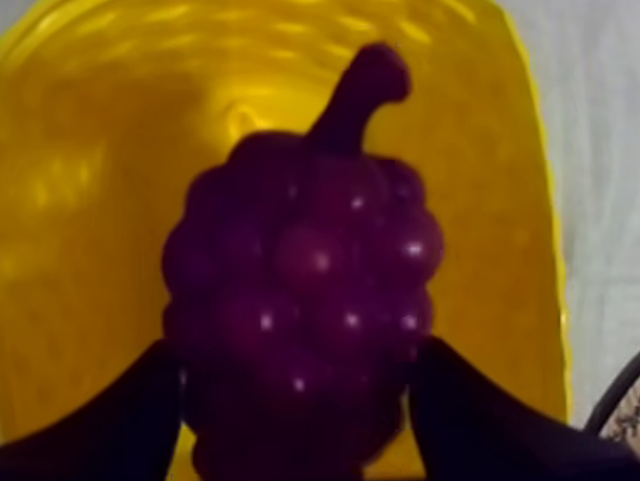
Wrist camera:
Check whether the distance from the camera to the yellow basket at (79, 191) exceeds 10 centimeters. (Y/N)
Y
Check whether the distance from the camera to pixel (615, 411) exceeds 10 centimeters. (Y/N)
Y
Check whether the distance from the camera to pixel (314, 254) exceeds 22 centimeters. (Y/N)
N
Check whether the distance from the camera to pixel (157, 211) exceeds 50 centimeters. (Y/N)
N
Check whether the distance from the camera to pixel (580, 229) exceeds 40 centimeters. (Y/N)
N
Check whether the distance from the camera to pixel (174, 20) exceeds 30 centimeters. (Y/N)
N
